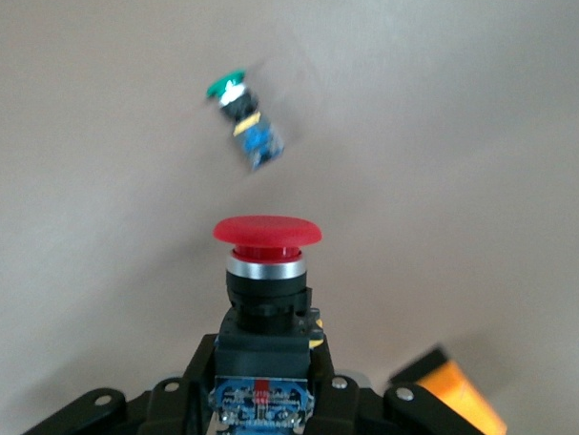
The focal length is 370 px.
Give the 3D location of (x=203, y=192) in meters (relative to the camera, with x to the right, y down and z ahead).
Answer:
(-0.084, -0.025, 0.361)

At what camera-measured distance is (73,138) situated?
1.138 ft

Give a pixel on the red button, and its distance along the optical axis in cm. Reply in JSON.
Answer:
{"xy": [267, 273], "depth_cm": 13.0}

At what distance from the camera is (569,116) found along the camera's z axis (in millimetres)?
335

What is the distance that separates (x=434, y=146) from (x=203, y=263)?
0.26m

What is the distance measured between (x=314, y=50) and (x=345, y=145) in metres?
0.09

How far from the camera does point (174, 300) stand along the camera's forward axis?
15.56 inches

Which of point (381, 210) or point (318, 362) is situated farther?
point (381, 210)

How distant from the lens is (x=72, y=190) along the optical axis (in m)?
0.36

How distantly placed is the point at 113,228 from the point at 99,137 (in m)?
0.09

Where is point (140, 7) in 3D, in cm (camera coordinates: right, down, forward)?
(-12.8, -18.1, 31.4)

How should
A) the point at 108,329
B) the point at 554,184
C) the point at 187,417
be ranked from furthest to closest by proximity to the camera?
the point at 108,329, the point at 554,184, the point at 187,417

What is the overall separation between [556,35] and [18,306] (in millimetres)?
589

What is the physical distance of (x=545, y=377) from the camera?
0.42m

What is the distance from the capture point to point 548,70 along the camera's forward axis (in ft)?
1.06

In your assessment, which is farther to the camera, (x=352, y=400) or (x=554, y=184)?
(x=554, y=184)

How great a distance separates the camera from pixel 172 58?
326 millimetres

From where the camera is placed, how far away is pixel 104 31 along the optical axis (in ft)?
1.05
